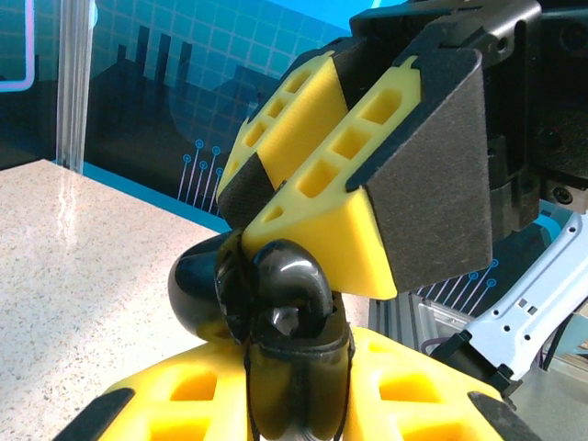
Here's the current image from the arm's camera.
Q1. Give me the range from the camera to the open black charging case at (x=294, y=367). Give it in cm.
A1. ~6.4 cm

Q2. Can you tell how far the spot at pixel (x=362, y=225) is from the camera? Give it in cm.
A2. ~7.6 cm

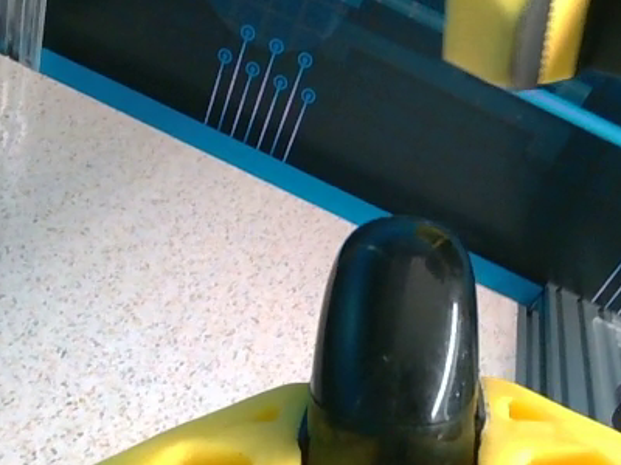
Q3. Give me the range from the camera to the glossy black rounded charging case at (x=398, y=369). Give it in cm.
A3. ~6.5 cm

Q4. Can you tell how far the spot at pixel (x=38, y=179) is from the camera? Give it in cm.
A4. ~59.5 cm

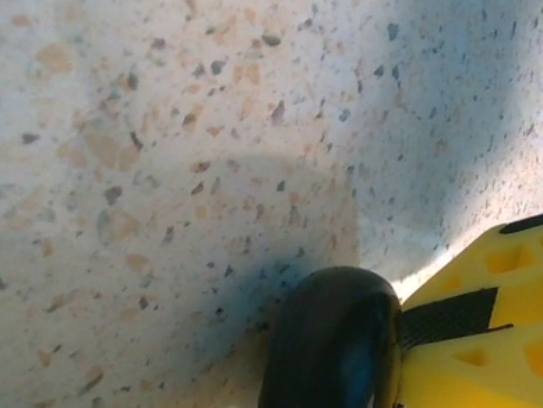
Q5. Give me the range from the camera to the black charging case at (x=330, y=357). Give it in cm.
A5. ~7.8 cm

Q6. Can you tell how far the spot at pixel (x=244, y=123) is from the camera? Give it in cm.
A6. ~8.9 cm

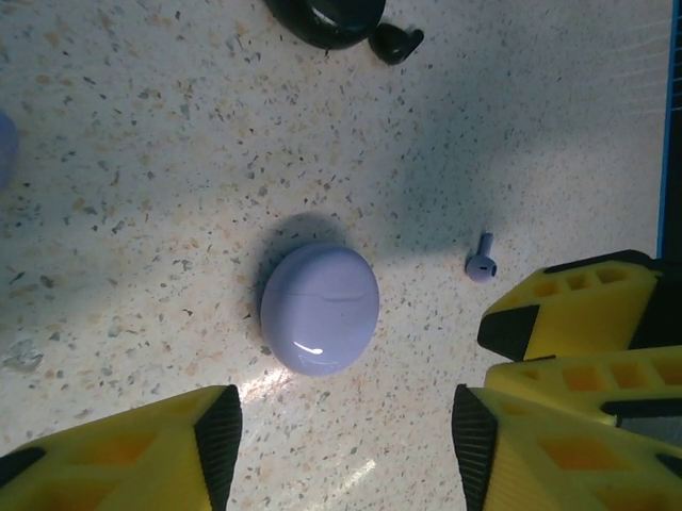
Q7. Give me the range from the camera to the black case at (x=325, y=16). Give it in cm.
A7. ~13.6 cm

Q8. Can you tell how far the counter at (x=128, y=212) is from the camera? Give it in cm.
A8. ~11.8 cm

